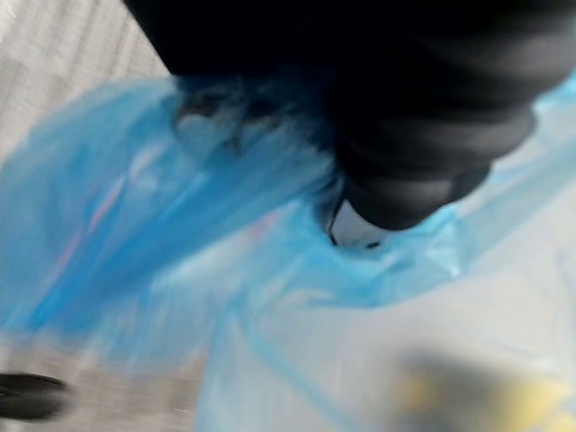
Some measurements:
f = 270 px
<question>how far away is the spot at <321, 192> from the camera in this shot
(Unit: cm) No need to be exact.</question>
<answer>9</answer>
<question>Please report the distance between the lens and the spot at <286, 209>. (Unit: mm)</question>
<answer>95</answer>
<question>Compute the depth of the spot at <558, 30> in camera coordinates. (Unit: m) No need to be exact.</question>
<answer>0.03</answer>
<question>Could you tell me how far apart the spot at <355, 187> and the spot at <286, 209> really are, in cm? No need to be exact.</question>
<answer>4</answer>
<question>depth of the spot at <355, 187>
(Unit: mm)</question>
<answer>64</answer>
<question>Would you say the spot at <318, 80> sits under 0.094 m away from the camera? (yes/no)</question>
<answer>Yes.</answer>
